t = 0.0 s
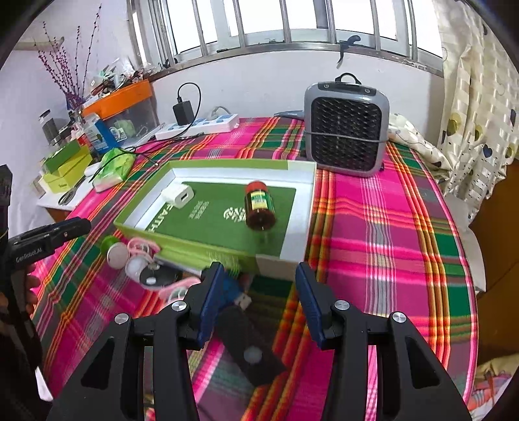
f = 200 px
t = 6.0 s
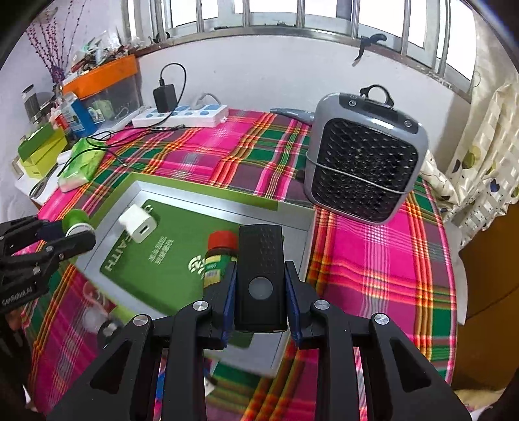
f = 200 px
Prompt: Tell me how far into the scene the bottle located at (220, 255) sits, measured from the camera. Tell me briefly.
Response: I'd estimate 15.6 centimetres.

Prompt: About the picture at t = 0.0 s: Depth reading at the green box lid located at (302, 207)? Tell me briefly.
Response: About 23.3 centimetres from the camera.

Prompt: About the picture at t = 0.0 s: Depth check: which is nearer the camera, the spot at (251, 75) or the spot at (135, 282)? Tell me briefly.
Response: Going with the spot at (135, 282).

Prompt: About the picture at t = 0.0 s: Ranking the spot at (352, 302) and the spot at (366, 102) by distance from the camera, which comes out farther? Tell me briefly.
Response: That's the spot at (366, 102).

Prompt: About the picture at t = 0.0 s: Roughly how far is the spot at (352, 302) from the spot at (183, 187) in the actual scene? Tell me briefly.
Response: Roughly 24.8 centimetres in a straight line.

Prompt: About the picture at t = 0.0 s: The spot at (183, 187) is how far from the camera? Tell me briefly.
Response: It's roughly 26.3 centimetres from the lens.

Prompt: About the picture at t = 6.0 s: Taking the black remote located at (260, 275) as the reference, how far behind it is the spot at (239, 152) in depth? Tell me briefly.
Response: The spot at (239, 152) is farther by 19.9 centimetres.

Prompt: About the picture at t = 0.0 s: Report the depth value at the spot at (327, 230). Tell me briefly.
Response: The camera is 20.6 centimetres from the spot at (327, 230).

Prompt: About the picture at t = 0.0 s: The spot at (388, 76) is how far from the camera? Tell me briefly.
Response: Close to 39.2 centimetres.

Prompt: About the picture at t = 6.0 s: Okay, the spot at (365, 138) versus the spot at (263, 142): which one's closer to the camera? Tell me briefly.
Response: The spot at (365, 138) sits closer.

